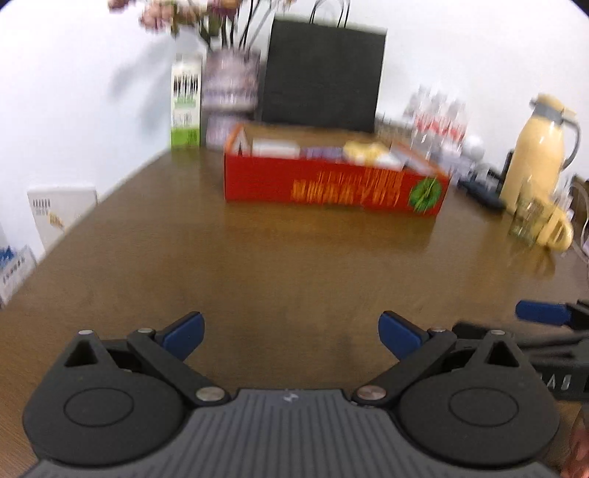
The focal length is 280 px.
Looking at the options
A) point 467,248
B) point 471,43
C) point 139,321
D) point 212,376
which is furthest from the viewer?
point 471,43

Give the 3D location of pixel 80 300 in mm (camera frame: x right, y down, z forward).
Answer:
(-184, 47, 184)

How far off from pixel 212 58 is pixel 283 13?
0.223 meters

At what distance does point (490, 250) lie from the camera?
1.075 feet

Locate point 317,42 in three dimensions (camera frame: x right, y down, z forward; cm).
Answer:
(5.2, -43.3, 46.5)

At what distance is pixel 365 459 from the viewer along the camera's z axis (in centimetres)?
3.8

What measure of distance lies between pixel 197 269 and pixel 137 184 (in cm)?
25.7

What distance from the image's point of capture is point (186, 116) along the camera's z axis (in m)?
0.559

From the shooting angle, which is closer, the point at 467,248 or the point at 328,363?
the point at 328,363

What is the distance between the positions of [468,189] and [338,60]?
1.333 feet

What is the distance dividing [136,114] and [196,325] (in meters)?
0.763

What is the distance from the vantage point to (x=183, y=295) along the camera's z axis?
210 millimetres

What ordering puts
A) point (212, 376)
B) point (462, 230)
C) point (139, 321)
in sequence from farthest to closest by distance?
point (462, 230) > point (139, 321) > point (212, 376)

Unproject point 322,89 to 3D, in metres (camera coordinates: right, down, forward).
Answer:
(0.064, -0.338, 0.523)

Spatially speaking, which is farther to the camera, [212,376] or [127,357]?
[212,376]

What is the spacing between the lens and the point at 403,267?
271 millimetres

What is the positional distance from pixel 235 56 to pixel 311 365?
0.577 meters

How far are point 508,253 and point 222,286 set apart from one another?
408 millimetres

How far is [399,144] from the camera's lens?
50.5 centimetres

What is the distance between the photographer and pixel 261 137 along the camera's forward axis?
50.9 cm

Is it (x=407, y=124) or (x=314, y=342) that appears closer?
(x=314, y=342)

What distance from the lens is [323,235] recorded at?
12.12 inches

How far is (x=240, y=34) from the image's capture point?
476 millimetres
